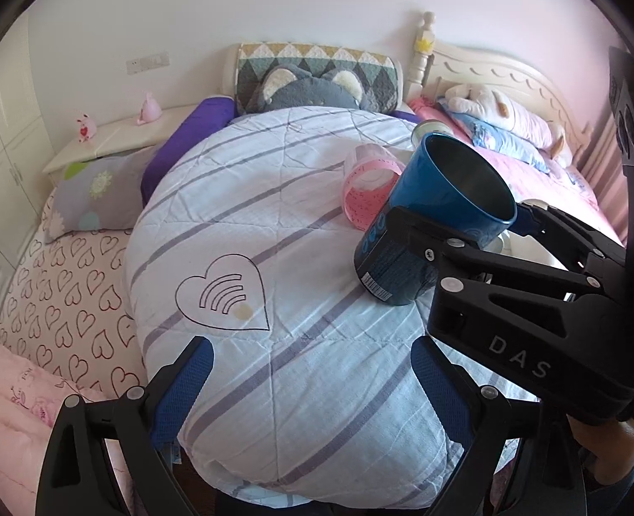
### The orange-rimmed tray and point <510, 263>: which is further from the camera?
Can't see any orange-rimmed tray.

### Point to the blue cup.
<427, 191>

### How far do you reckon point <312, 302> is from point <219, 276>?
6.9 cm.

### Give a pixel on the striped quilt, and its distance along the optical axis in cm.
<222, 294>, 16.6 cm

